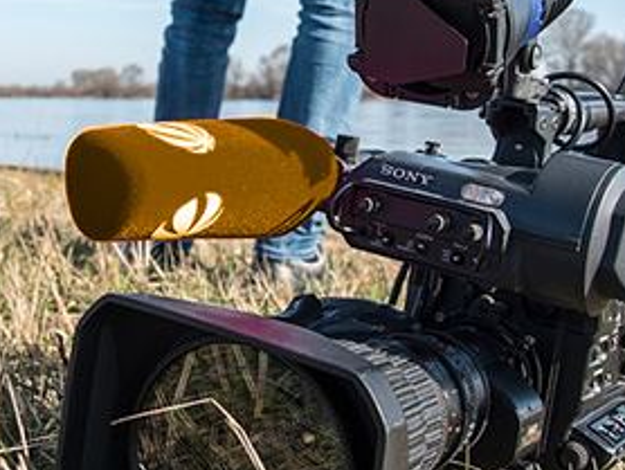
How far away from the viewer does the spot at (518,401) sit? Reply in plain English.
It's 77.0cm away.
Give an estimate of the distance between the microphone at (196,178) and the spot at (219,185). Reply in plain English.
I get 2.0cm.
The spot at (563,446) — depth? Reply in plain English.
Estimated at 78.9cm.
How far is the spot at (450,37) away from the spot at (563,446)? Reply in plain English.
Close to 26.1cm.
The microphone at (196,178) — depth? Reply in plain English.
Somewhere near 70.4cm.
Quick sanity check: the spot at (450,37) more than 100cm out from the camera?
no
